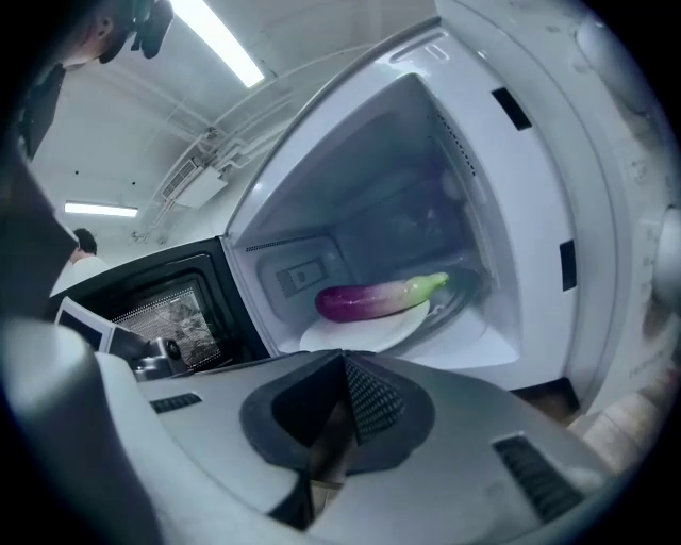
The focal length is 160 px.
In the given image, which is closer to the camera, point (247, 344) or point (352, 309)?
point (352, 309)

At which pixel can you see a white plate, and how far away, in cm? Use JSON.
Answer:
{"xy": [337, 335], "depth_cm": 15.8}

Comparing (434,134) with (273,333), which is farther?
(273,333)

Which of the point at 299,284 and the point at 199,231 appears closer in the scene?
the point at 299,284

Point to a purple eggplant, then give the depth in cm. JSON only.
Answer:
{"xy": [371, 299], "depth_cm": 16.4}

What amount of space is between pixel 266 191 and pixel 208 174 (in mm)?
2878

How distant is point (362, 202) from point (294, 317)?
250 millimetres

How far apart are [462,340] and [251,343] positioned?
0.859 feet

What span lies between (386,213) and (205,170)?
2834 millimetres

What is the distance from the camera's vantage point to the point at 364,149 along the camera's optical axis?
0.117 metres

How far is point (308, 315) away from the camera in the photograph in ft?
0.978

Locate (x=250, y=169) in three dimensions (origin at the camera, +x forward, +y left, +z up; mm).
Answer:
(2130, 1466, 1592)

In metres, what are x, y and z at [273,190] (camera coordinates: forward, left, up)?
(0.127, 0.060, 0.070)

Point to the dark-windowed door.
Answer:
[169,309]

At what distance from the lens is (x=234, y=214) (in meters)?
0.179

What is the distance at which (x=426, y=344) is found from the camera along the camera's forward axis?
0.124 meters

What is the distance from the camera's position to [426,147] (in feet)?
0.438

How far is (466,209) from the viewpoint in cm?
11.2

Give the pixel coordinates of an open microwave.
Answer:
(511, 245)

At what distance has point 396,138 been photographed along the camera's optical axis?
112 millimetres

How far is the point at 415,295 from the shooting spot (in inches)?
5.85
